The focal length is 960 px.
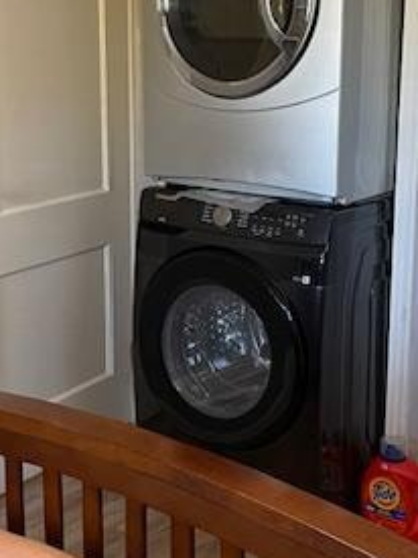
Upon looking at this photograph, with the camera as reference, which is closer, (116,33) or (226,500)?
(226,500)

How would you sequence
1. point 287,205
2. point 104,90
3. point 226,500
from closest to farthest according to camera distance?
1. point 226,500
2. point 287,205
3. point 104,90

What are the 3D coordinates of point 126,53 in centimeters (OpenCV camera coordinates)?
(-27, -73, 310)

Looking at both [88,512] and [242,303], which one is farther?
[242,303]

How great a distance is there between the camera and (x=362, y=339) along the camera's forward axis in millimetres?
2704

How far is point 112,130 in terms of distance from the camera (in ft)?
10.2

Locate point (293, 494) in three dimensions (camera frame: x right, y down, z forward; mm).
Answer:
(110, 279, 1286)

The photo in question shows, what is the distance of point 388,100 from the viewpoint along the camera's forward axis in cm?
262

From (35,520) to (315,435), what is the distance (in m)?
0.85

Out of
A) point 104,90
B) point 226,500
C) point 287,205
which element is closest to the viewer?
point 226,500

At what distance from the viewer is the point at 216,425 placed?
2.78 m

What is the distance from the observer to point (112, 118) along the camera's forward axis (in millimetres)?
3084

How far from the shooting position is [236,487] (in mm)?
1290

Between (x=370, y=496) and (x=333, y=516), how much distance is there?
60.4 inches

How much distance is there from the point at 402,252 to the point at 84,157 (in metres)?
1.04

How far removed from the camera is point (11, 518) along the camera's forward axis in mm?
1598

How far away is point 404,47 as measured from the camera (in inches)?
101

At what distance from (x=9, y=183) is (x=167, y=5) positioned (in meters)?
0.69

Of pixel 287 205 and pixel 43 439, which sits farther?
pixel 287 205

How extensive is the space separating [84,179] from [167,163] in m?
0.38

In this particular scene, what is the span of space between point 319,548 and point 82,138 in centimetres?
202

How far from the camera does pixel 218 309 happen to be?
277cm

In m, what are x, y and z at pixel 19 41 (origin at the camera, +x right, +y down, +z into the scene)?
(-0.55, -0.69, 2.73)
